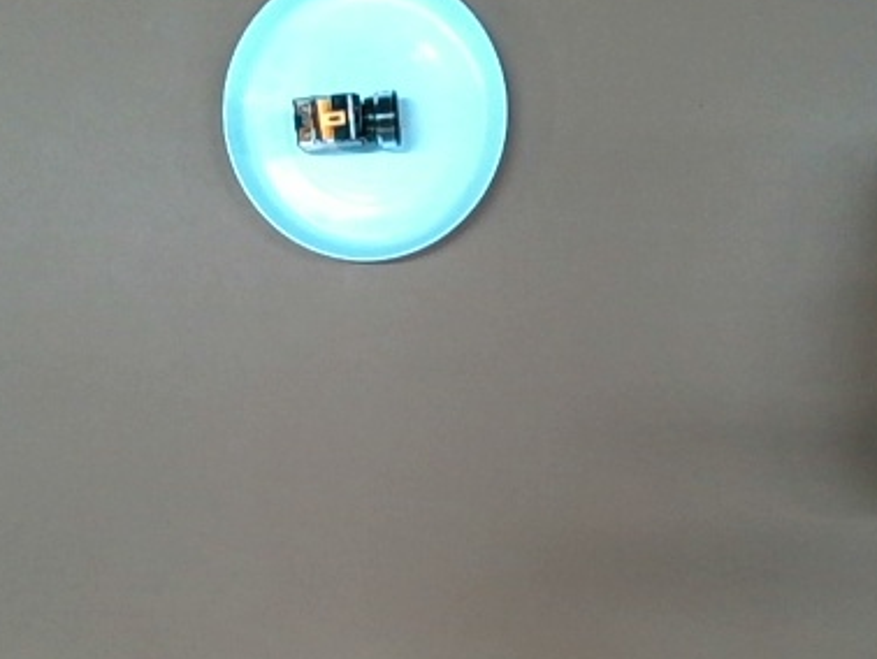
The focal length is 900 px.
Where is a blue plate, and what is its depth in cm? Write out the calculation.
Position in the image: (353, 29)
Edge pixels: (223, 112), (506, 112)
Size in the image = 506 − 223 = 283 px
True size ≈ 18.5 cm
Depth = focal length × true size / size in the image = 900 × 18.5 / 283 = 58.8 cm
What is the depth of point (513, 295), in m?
0.616
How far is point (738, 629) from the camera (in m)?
0.651
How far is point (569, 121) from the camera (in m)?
0.594
